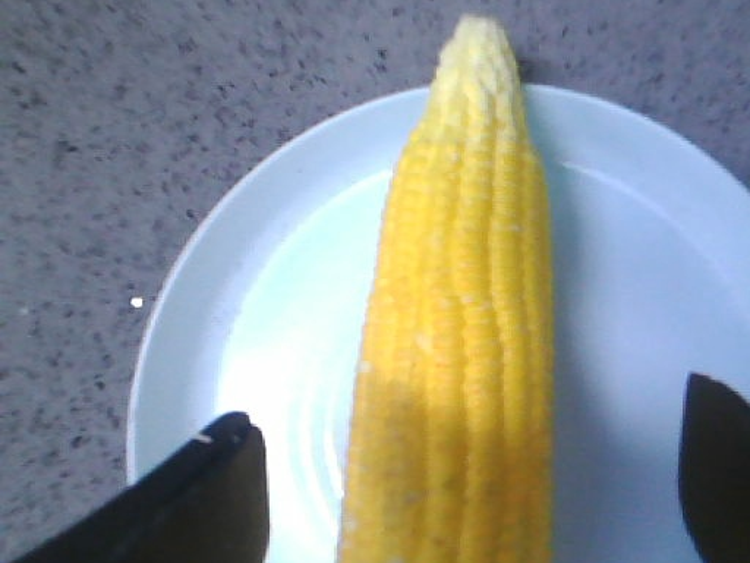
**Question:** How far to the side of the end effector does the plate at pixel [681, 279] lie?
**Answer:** right 0.057 m

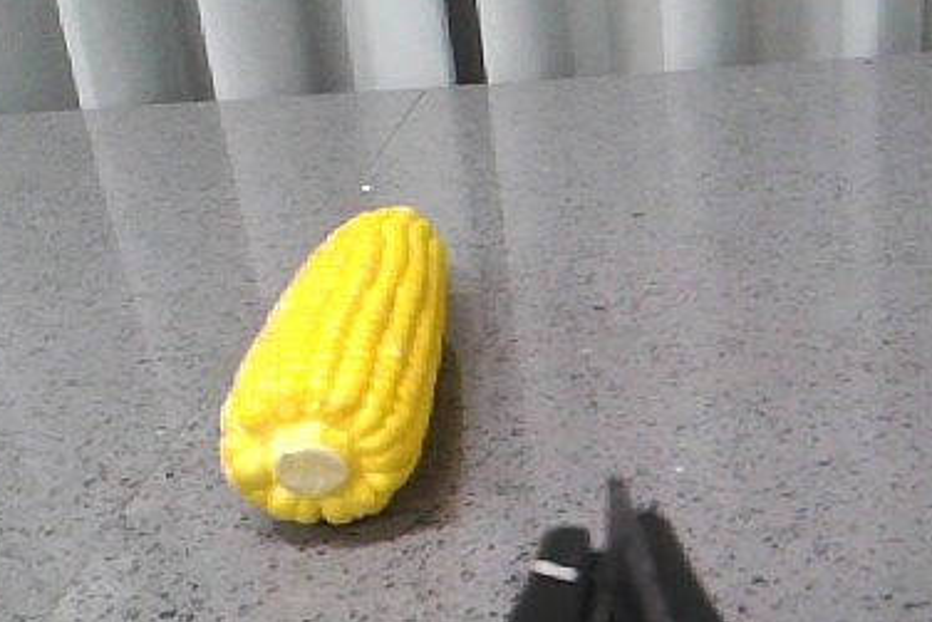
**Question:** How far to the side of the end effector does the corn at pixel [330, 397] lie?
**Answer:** left 0.066 m

